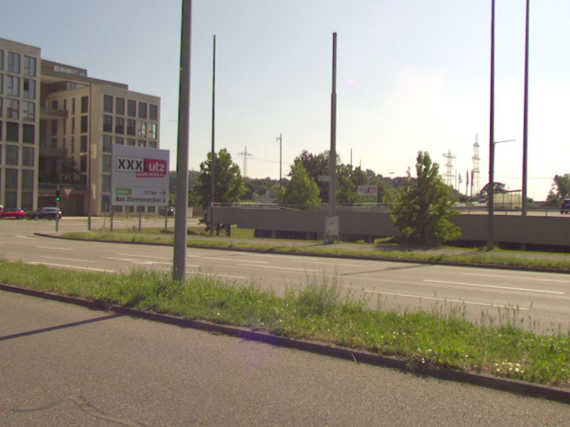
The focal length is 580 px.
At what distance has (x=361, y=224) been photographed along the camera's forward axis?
108ft

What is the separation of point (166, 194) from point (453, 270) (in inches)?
1197

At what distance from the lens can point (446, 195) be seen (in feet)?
82.2

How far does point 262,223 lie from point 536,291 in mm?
26279

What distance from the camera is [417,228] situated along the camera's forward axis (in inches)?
1019

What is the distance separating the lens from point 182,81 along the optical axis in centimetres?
835

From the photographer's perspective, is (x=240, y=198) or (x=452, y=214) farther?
(x=240, y=198)

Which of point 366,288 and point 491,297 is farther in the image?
point 366,288

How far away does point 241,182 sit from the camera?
55108 mm

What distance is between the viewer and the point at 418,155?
26.4m

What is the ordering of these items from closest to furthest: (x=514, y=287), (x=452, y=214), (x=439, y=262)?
(x=514, y=287), (x=439, y=262), (x=452, y=214)

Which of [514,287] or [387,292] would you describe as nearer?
[387,292]

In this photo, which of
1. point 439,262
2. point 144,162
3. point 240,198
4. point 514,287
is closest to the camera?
point 514,287

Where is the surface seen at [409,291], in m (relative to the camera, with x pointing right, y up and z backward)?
(2.39, -1.45, -11.32)

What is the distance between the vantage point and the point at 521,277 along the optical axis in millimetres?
15370

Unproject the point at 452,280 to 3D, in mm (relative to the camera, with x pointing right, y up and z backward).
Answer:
(3945, -1542, -13886)

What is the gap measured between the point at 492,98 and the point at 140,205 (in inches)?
1061

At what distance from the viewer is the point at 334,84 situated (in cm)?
2736

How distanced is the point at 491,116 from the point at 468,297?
582 inches

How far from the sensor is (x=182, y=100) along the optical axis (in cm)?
834

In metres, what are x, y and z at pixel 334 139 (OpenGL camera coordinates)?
(2.32, 3.40, -27.34)

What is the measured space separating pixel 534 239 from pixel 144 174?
26.8 m

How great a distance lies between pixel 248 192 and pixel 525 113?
33152 mm
